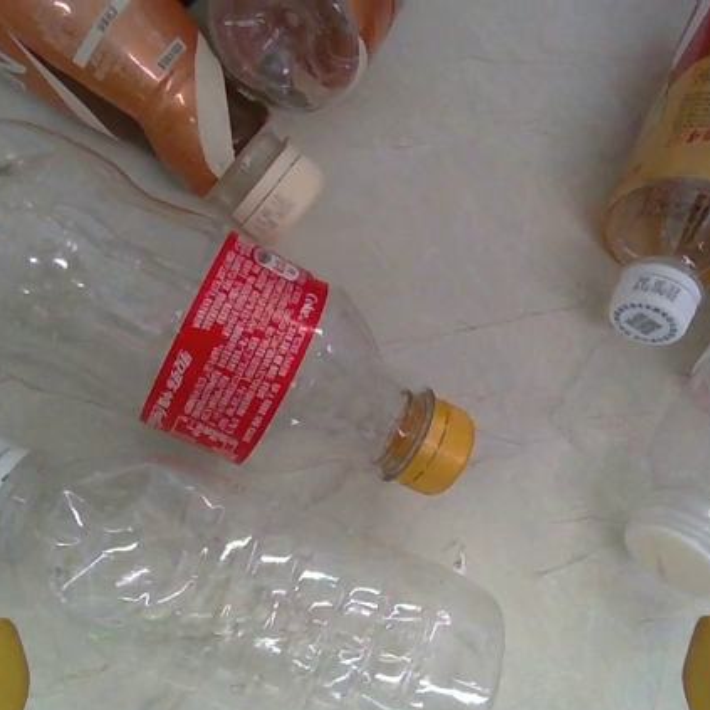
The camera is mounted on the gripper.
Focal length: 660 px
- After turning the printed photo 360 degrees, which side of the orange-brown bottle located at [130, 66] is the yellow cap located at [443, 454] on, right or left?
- right
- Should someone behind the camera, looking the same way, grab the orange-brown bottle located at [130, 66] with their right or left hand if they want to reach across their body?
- right
